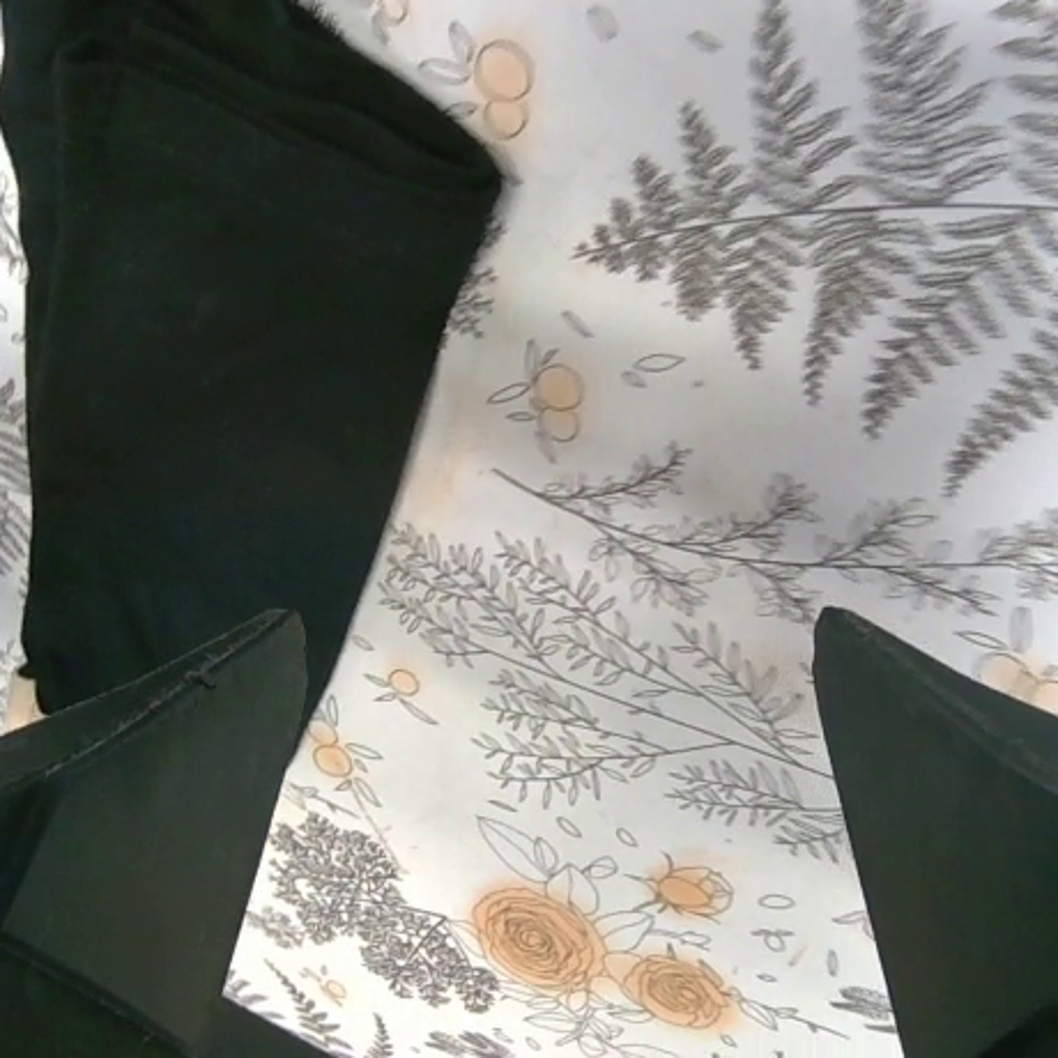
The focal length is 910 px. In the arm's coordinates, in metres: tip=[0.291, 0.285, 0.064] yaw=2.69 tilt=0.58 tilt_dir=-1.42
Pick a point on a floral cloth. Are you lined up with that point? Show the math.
Floral cloth: pixel (879, 300)
Where the gripper would land: (642, 520)
Gap right in the image ≈ 0.042 m
Gap up in the image ≈ 0.048 m
Image right, in the arm's axes = (cos(yaw), sin(yaw)) = (cos(2.69), sin(2.69)) = (-0.900, 0.436)
Image up, in the arm's axes = (-sin(yaw), cos(yaw)) = (-0.436, -0.900)
Move = gap right × image right + gap up × image up = 0.042 × (-0.900, 0.436) + 0.048 × (-0.436, -0.900) = (-0.059, -0.025) m
Target = tip + move = (0.291, 0.285) + (-0.059, -0.025) = (0.232, 0.260) m
Length of the move = √((-0.059)² + (-0.025)²) = 0.064 m
Lined up (within 0.02 m)? 0.064 ≥ 0.02, so no
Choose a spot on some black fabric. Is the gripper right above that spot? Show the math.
Black fabric: pixel (251, 217)
Where the gripper would land: (642, 520)
Gap right in the image ≈ -0.069 m
Gap up in the image ≈ 0.062 m
Image right, in the arm's axes = (cos(yaw), sin(yaw)) = (cos(2.69), sin(2.69)) = (-0.900, 0.436)
Image up, in the arm's axes = (-sin(yaw), cos(yaw)) = (-0.436, -0.900)
Move = gap right × image right + gap up × image up = -0.069 × (-0.900, 0.436) + 0.062 × (-0.436, -0.900) = (0.035, -0.086) m
Target = tip + move = (0.291, 0.285) + (0.035, -0.086) = (0.326, 0.199) m
Length of the move = √(0.035² + (-0.086)²) = 0.093 m
Lined up (within 0.02 m)? 0.093 ≥ 0.02, so no
